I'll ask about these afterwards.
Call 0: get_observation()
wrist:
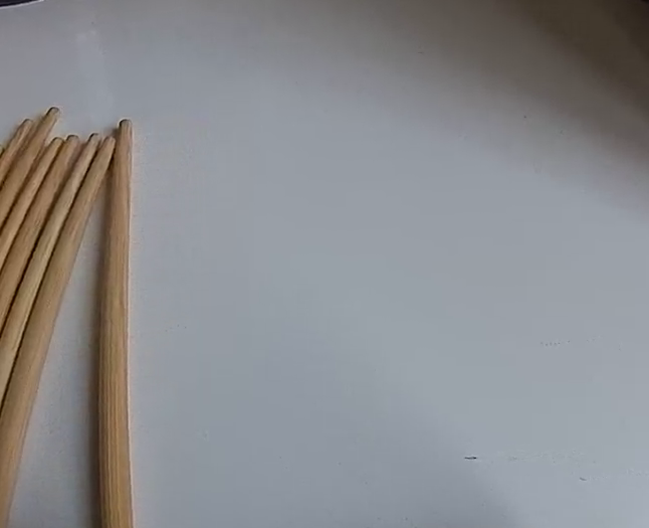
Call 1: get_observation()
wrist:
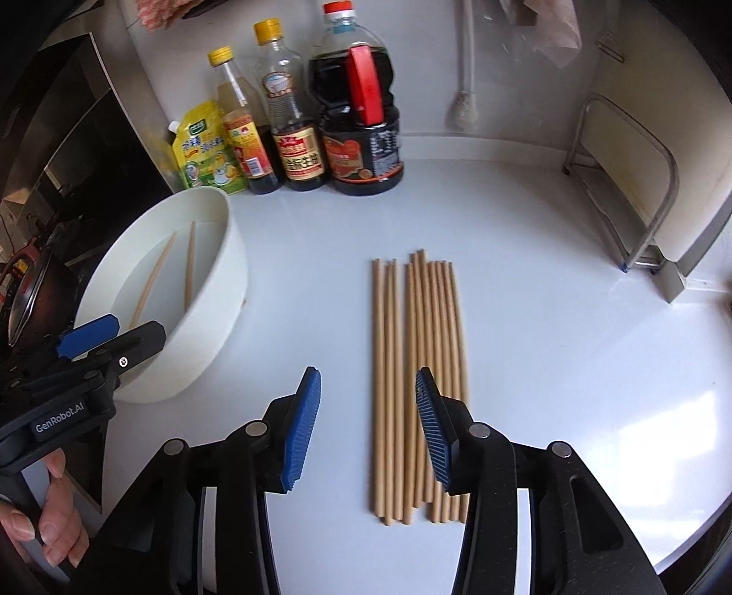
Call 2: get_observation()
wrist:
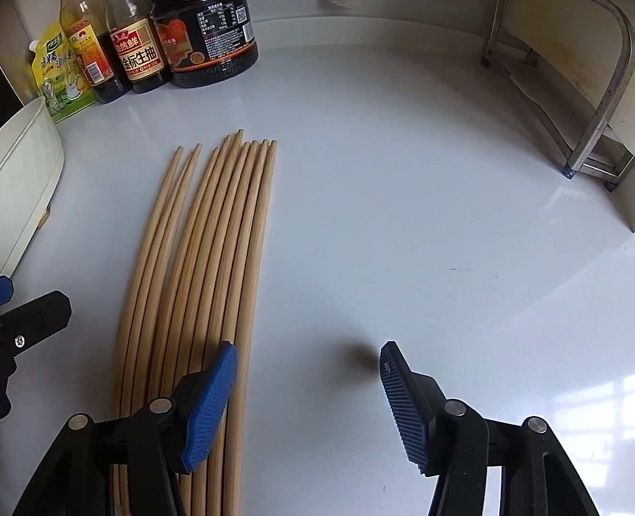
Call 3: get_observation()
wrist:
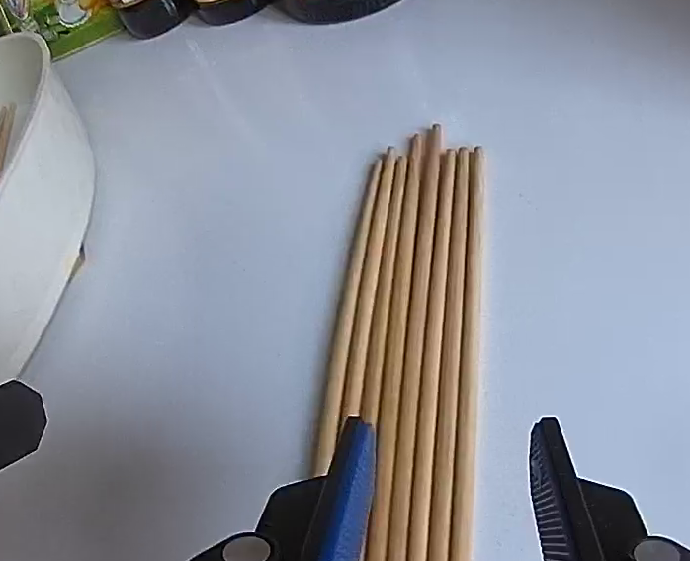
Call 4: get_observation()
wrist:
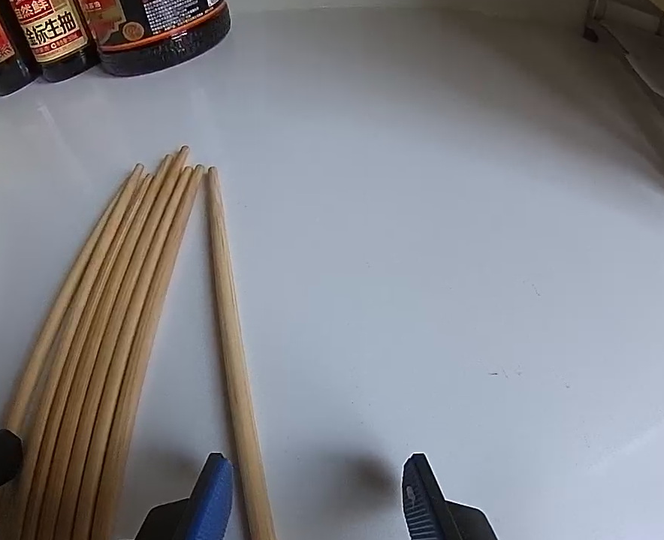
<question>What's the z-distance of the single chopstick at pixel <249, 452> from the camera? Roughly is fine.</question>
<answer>5 in</answer>
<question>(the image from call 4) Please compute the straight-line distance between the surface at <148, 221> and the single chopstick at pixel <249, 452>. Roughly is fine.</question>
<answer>4 in</answer>
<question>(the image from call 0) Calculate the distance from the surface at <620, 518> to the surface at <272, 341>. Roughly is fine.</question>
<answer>4 in</answer>
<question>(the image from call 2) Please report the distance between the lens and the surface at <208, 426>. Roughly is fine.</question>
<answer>3 in</answer>
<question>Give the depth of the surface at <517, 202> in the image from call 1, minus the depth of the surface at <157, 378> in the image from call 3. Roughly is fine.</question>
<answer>2 in</answer>
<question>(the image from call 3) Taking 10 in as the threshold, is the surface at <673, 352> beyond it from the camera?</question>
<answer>no</answer>
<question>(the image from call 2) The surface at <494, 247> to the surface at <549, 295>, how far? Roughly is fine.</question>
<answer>2 in</answer>
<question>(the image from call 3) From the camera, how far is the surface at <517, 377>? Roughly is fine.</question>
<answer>8 in</answer>
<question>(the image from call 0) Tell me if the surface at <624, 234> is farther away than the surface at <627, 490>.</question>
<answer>yes</answer>
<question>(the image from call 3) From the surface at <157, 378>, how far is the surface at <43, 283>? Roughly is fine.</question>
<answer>3 in</answer>
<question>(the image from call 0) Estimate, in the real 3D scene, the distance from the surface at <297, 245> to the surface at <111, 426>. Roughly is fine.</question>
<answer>3 in</answer>
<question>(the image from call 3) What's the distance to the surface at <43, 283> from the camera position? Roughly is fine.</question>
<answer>11 in</answer>
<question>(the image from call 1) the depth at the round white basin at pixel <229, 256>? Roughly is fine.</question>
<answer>9 in</answer>
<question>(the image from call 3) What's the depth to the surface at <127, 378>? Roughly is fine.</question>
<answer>10 in</answer>
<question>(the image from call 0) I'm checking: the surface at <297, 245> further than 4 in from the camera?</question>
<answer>yes</answer>
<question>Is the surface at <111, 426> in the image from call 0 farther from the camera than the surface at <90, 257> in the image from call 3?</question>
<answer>no</answer>
